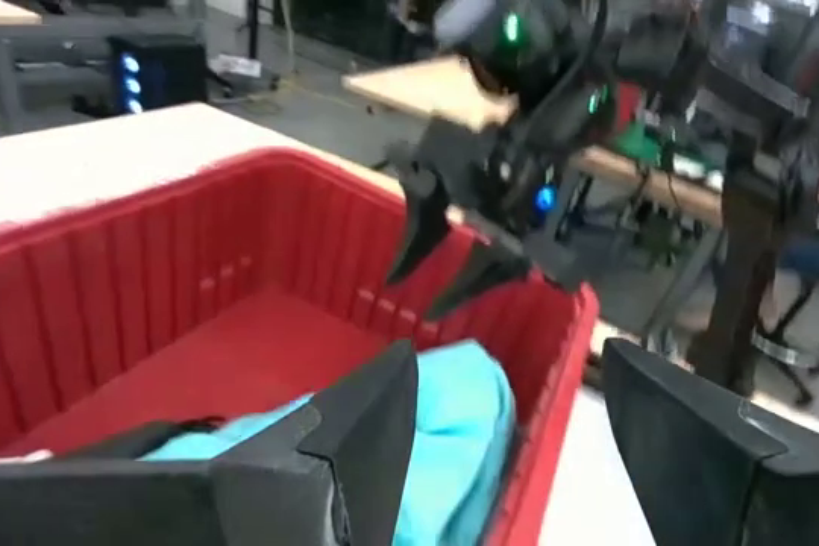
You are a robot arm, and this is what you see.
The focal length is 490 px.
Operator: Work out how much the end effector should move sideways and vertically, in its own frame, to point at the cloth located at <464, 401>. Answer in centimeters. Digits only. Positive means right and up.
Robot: [-1.0, -14.9]
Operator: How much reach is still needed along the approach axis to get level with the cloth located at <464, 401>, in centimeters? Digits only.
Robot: 20.8
